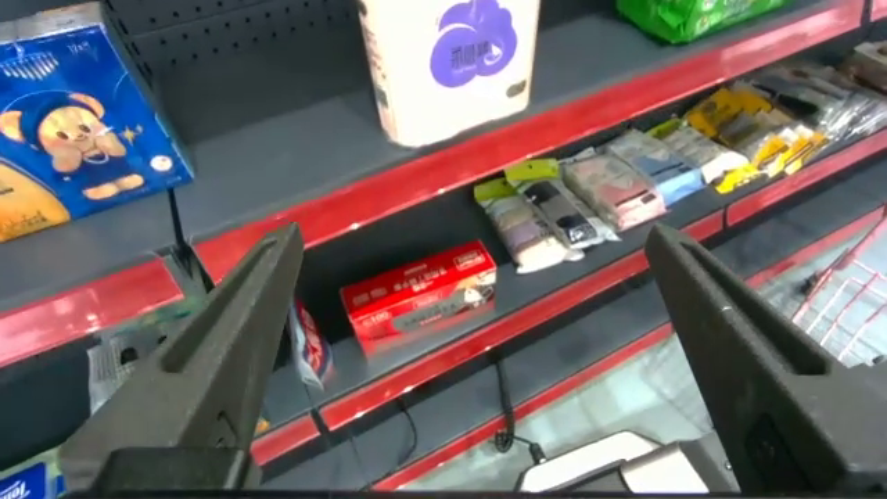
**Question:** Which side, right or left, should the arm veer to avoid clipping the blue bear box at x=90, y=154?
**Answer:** right

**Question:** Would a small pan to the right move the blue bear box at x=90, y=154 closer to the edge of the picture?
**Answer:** yes

